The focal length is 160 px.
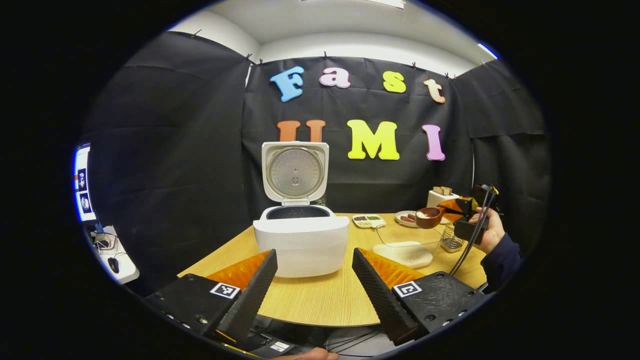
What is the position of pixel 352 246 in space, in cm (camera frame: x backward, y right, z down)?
(-49.4, 11.4, 24.8)

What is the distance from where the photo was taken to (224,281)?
7.3cm

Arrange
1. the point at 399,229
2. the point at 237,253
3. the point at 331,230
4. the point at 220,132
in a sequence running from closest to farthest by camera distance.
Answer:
the point at 331,230
the point at 237,253
the point at 399,229
the point at 220,132

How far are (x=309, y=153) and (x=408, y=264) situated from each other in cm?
46.6

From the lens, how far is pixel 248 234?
571 millimetres

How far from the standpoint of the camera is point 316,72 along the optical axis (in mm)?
869

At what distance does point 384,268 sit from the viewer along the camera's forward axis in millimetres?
97

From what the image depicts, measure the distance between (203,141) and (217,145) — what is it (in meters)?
0.099

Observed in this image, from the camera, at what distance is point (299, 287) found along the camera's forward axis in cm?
28.7

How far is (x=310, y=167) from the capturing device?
1.762 feet

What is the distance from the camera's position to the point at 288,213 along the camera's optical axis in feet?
1.731

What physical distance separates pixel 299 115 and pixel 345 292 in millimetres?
1018

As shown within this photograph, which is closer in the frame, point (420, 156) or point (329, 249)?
point (329, 249)

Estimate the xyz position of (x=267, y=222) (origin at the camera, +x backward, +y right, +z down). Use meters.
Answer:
(-0.299, -0.104, 0.091)

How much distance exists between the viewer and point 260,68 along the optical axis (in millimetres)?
878

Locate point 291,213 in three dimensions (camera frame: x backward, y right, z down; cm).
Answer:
(-53.1, -9.5, 12.0)

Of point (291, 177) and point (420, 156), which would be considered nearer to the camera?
point (291, 177)

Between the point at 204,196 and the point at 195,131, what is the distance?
403 mm

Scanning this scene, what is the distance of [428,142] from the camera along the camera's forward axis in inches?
33.15

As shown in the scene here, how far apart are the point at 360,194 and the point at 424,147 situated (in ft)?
1.827

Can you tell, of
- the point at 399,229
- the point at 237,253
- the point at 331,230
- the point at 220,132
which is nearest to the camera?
the point at 331,230

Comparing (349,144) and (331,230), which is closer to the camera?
(331,230)

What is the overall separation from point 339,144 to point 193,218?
0.964 metres
